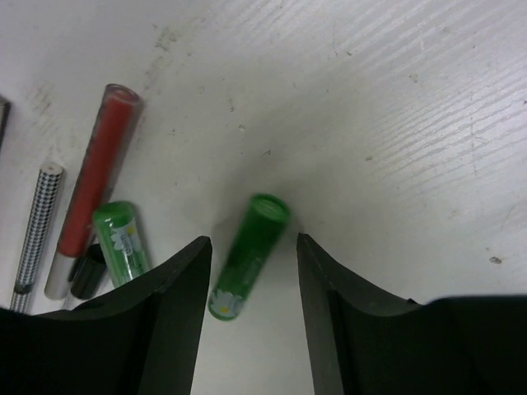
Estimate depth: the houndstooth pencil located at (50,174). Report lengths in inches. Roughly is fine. About 6 inches.
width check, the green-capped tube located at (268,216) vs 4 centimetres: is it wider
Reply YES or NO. NO.
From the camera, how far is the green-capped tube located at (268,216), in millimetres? About 135 millimetres.
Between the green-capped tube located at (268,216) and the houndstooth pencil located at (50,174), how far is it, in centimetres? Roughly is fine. About 11 centimetres.
